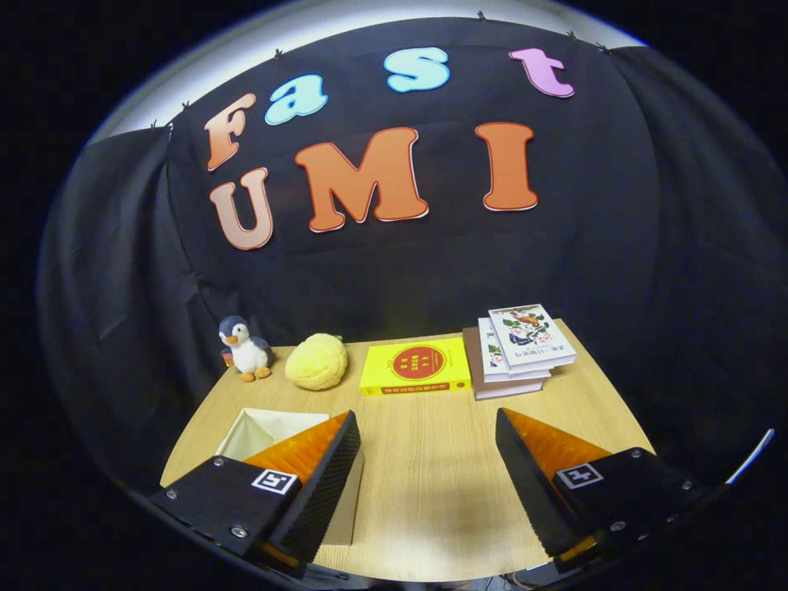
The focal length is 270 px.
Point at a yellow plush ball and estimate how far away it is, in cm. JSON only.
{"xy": [314, 368], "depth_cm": 61.2}
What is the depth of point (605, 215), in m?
0.68
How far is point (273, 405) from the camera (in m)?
0.61
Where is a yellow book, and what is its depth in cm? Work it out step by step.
Location: (410, 368)
Opposite edges: (362, 373), (466, 363)
Apparent span = √((466 - 362)² + (373 - 363)²) = 104 px
True span ≈ 26.0 cm
Distance from the camera = focal length · true span / apparent span = 270 · 26.0 / 104 = 67.5 cm
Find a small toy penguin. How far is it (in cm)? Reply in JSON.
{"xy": [249, 350], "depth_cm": 69.5}
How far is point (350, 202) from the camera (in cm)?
74.1
